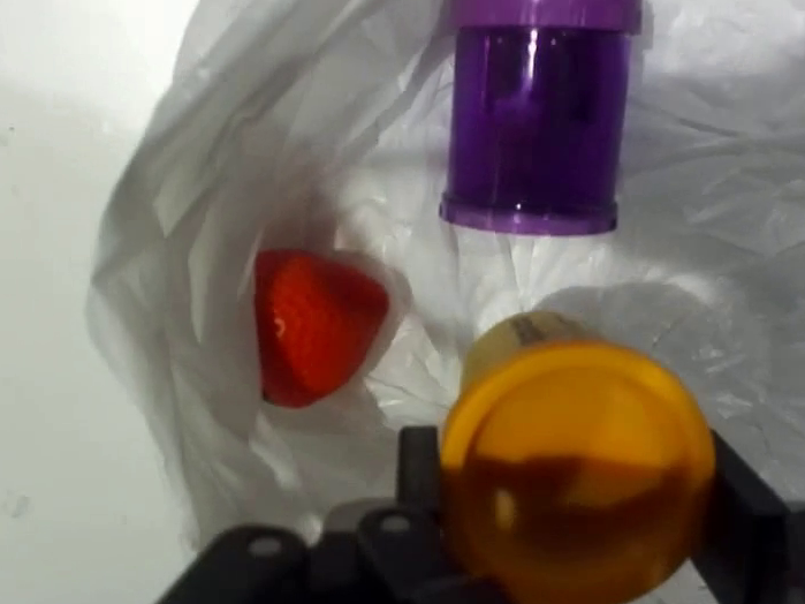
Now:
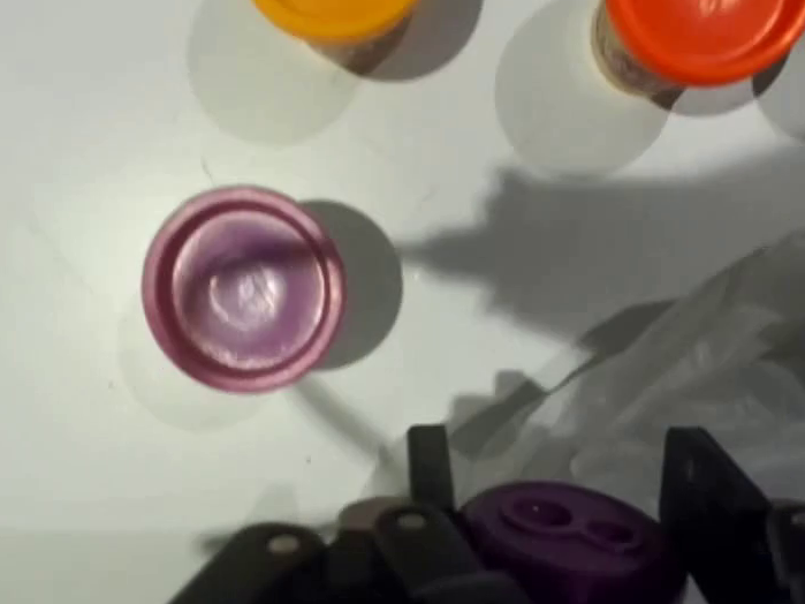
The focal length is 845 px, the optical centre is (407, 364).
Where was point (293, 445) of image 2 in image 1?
out of view
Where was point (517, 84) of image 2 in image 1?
out of view
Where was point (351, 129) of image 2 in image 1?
out of view
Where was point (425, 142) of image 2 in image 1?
out of view
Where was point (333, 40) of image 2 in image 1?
out of view
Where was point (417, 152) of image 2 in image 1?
out of view
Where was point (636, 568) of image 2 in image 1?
moved
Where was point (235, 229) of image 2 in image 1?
out of view
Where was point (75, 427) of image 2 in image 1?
out of view
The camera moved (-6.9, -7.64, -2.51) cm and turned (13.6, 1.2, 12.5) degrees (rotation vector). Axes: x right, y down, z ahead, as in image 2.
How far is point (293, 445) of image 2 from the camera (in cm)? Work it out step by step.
Match in image 1: out of view, so can't triangulate
Depth: about 26.8 cm
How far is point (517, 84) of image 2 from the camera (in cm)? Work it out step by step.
Match in image 1: out of view, so can't triangulate
Depth: about 25.7 cm
